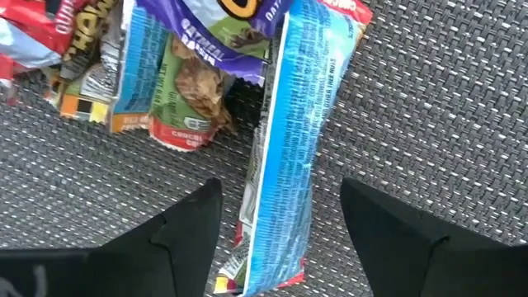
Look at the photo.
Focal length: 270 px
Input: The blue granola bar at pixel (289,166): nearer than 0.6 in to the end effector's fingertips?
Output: no
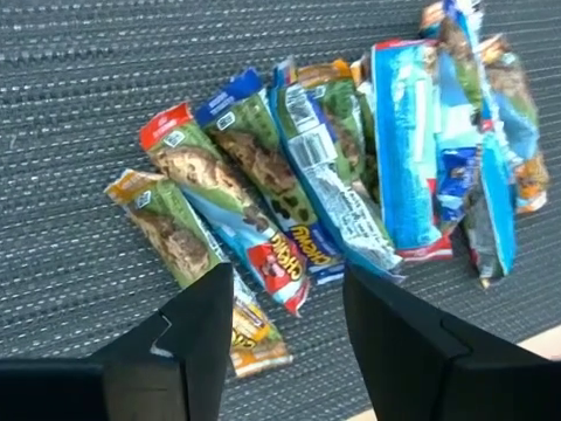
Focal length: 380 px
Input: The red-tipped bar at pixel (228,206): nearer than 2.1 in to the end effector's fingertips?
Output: no
